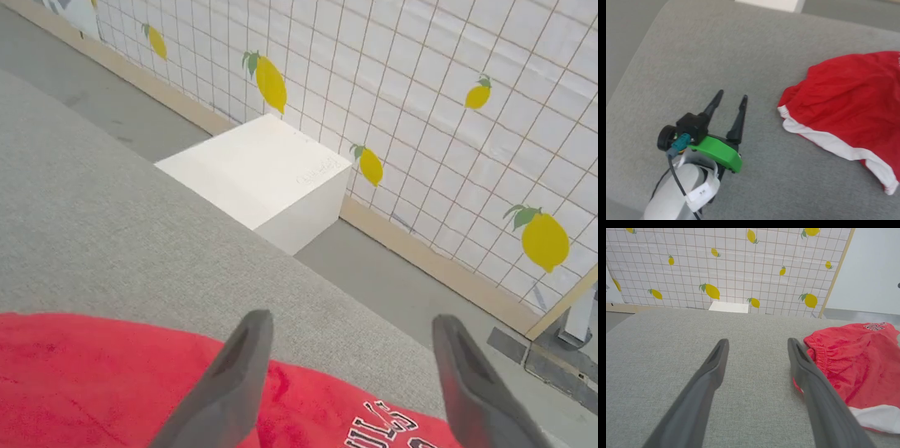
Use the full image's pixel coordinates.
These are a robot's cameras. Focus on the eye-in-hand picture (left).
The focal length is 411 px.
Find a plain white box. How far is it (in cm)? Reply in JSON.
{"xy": [258, 173], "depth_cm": 72.8}
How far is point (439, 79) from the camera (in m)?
0.62
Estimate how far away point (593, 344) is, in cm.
82.8
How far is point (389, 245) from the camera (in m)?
0.87
